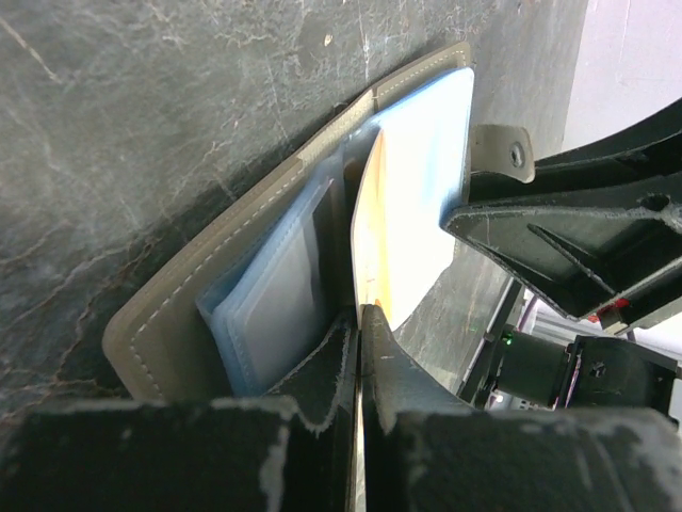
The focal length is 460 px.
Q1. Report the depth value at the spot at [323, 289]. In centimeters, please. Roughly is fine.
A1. ~13 cm

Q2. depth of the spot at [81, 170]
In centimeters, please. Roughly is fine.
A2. ~7 cm

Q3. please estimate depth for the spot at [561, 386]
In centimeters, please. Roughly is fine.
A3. ~40 cm

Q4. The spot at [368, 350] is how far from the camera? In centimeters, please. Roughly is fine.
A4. ~10 cm

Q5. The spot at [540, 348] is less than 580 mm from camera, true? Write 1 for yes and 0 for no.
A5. 1

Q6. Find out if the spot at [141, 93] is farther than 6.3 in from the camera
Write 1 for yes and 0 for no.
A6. 0

